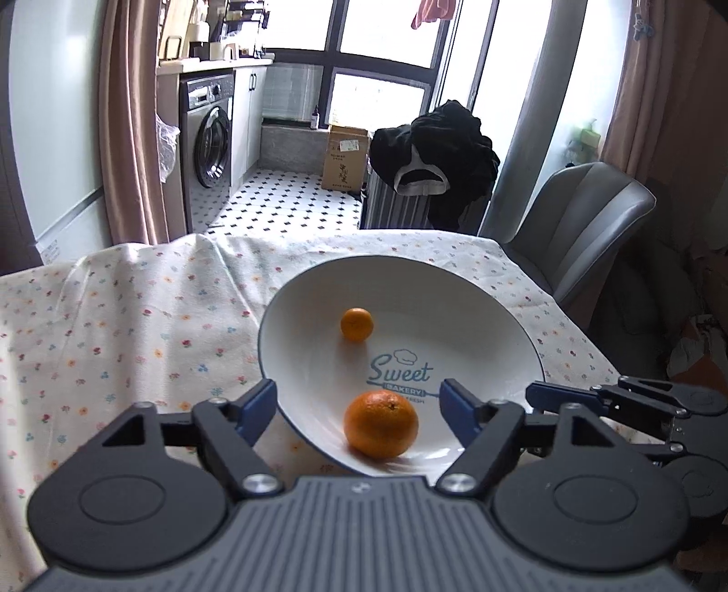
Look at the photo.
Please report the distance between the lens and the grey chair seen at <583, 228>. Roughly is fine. 34 in
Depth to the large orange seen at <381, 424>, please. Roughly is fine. 7 in
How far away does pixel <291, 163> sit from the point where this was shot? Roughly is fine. 97 in
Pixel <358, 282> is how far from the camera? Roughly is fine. 11 in
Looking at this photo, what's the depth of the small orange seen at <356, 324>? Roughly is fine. 10 in
